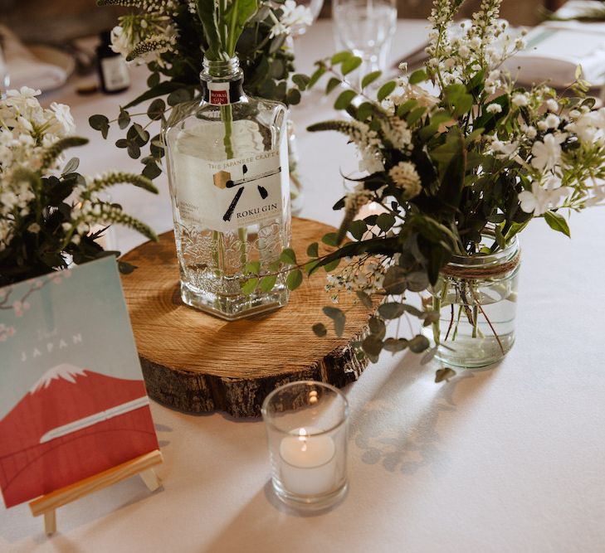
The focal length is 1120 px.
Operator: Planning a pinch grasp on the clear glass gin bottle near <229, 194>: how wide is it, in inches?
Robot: 3.8 in
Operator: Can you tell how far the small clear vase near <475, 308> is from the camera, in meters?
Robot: 0.918 m
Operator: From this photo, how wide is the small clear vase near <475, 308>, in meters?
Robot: 0.072 m
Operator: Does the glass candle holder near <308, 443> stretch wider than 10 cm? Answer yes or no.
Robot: No
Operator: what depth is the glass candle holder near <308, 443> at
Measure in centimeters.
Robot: 81.1 cm
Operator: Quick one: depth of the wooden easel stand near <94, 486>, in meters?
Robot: 0.813 m
